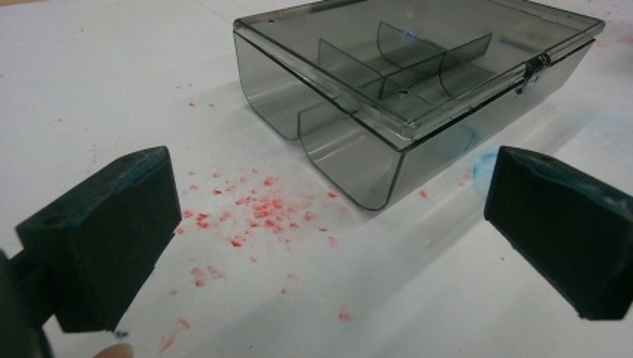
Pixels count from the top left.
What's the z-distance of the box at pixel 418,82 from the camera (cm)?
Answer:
22.5 centimeters, roughly.
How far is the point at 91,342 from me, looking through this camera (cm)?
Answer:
Depth: 10.8 centimeters.
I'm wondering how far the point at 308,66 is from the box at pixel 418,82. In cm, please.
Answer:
Around 11.3 centimeters.
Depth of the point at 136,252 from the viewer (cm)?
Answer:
6.9 centimeters or so.
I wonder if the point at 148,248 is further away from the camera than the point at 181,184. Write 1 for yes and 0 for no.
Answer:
0
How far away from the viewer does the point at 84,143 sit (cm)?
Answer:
Its depth is about 17.3 centimeters.
